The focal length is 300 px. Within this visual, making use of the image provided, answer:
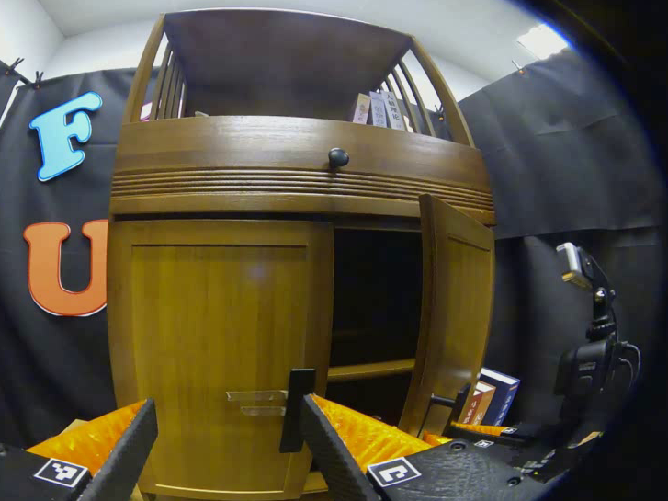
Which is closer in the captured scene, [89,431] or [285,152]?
[89,431]

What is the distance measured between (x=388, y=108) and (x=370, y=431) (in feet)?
2.487

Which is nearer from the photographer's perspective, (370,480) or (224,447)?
(370,480)

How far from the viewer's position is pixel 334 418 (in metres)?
0.116

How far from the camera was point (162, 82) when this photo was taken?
442mm

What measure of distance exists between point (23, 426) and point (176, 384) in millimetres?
814

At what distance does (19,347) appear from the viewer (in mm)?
403

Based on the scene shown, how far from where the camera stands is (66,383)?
1.557 ft

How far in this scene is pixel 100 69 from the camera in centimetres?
62.5

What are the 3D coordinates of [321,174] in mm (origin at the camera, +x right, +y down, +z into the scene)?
(-11, -106, 355)

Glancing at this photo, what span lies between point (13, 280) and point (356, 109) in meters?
1.027

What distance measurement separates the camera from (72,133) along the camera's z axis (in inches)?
21.71

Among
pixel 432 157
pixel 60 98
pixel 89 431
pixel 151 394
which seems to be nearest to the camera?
pixel 89 431

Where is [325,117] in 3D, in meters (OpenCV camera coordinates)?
(0.005, -0.452, 0.810)

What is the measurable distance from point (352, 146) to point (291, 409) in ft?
1.272

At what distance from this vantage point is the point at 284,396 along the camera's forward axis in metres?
0.324

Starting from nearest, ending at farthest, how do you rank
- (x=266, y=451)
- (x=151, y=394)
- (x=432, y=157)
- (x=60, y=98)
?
(x=151, y=394) < (x=266, y=451) < (x=432, y=157) < (x=60, y=98)

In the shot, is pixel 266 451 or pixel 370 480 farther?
pixel 266 451

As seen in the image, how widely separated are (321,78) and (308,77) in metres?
0.037

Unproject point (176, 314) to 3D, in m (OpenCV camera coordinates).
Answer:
(-0.172, 0.082, 0.285)

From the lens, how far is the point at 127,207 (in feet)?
0.871

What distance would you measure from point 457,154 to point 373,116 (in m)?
0.295

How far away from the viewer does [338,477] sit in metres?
0.077
